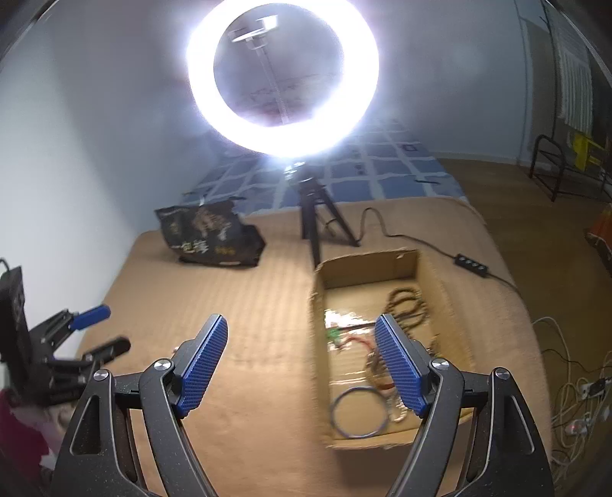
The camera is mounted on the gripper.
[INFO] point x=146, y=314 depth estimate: 16.5 inches
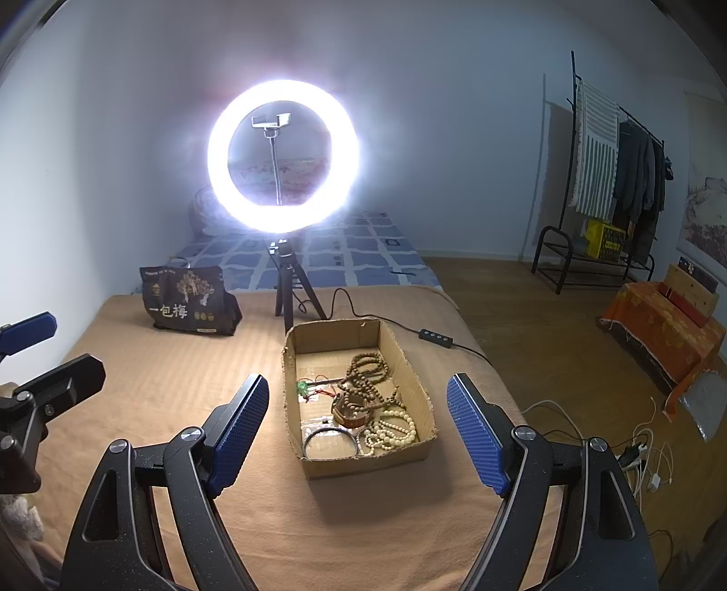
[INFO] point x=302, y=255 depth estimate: 38.1 inches
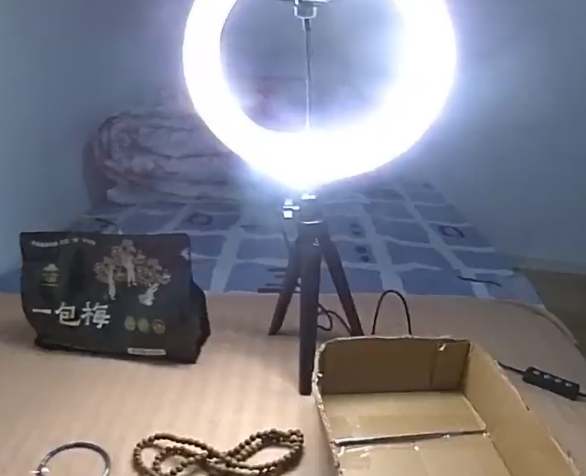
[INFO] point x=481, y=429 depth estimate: 17.0 inches
